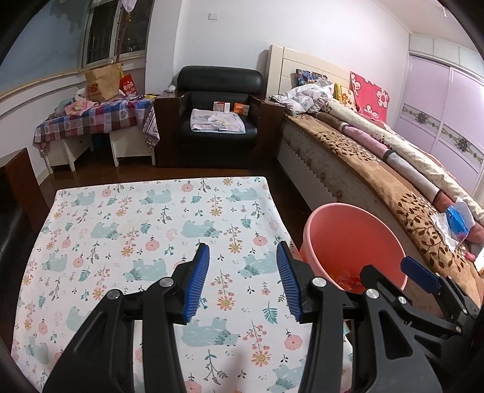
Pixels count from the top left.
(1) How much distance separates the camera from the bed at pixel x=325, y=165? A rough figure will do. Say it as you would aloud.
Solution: eighty-four centimetres
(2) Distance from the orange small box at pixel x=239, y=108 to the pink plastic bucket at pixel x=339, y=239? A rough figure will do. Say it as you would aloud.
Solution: one hundred forty-one centimetres
